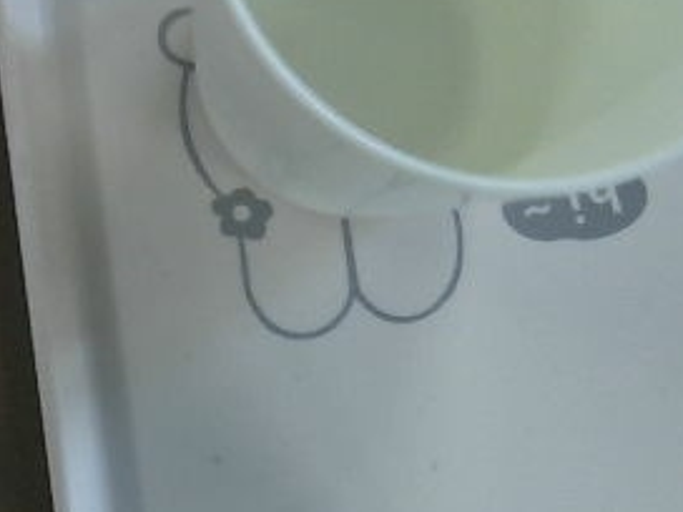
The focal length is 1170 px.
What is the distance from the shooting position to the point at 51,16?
206mm

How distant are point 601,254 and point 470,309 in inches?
1.10

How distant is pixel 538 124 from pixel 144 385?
81mm

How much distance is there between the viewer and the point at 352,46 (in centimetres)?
22.0

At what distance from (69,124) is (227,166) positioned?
0.030 m

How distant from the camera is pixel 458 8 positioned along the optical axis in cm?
22.2

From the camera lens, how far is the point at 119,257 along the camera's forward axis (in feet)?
0.679

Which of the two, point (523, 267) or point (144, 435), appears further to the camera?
point (523, 267)

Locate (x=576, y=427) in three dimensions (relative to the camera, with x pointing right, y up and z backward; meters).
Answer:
(0.044, -0.032, -0.224)

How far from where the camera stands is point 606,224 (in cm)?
23.1

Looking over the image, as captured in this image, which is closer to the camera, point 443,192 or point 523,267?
point 443,192

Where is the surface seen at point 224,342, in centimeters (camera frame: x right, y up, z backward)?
(-2.1, -1.6, -21.0)

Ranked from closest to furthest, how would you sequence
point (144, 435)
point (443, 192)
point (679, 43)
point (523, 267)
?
point (443, 192) → point (679, 43) → point (144, 435) → point (523, 267)

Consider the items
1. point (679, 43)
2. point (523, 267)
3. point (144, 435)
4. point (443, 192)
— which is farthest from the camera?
point (523, 267)

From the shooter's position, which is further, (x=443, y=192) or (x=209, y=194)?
(x=209, y=194)

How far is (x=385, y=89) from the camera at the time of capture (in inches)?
8.68

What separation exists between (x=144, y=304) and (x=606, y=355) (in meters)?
0.088

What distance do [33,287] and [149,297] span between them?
0.83 inches

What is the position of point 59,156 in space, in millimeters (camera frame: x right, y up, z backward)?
(-50, 18, -204)

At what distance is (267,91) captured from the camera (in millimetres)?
140

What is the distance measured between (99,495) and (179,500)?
15mm

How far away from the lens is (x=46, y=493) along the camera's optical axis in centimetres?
20.1

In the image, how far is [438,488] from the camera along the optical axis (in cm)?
21.6
